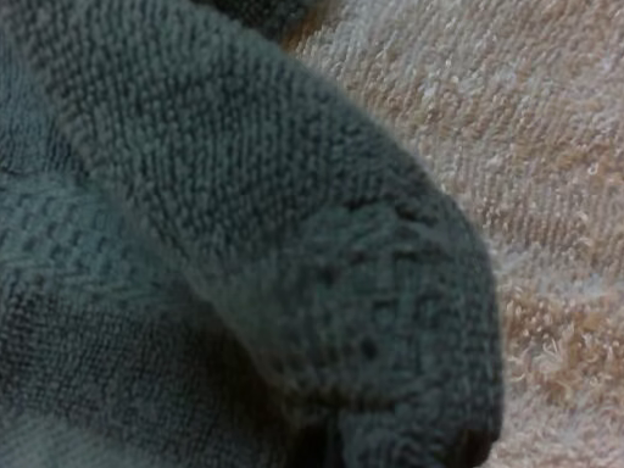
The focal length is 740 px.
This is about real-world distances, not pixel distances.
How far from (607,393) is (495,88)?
84 mm

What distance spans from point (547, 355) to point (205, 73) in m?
0.119

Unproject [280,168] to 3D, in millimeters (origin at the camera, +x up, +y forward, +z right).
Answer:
(10, 118, -5)

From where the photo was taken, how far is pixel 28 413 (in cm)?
16.5

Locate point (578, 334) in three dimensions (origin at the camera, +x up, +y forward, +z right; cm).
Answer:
(-2.6, 19.0, 6.9)

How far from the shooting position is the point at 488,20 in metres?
0.179

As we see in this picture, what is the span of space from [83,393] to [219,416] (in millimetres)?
31

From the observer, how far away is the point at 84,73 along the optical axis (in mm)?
130

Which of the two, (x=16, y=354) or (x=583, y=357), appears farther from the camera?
(x=583, y=357)

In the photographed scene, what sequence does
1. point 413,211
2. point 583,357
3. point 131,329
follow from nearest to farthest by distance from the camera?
1. point 413,211
2. point 131,329
3. point 583,357

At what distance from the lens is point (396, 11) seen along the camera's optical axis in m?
0.180

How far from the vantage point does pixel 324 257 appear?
11.1 cm

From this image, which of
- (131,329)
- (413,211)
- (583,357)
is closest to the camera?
(413,211)

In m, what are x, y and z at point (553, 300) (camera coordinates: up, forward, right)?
(-0.017, 0.189, 0.062)

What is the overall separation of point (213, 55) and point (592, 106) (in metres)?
0.100

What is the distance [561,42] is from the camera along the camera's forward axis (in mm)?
178

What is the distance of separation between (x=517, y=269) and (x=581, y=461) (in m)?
0.056

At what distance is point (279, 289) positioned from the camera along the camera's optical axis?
0.114 meters

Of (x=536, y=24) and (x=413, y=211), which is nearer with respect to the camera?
(x=413, y=211)

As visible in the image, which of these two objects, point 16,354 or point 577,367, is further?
point 577,367

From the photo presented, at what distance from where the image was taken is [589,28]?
0.177 metres

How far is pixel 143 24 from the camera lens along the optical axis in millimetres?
128

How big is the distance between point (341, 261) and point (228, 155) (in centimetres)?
2.8
